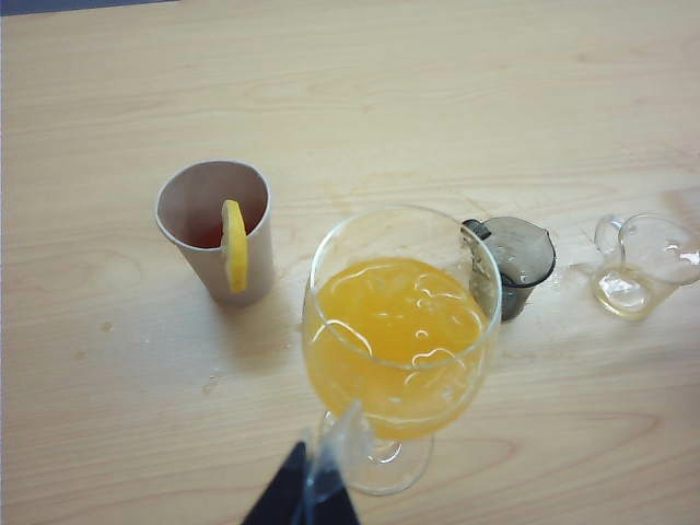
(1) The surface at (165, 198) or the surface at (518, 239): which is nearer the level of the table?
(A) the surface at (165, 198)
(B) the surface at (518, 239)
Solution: B
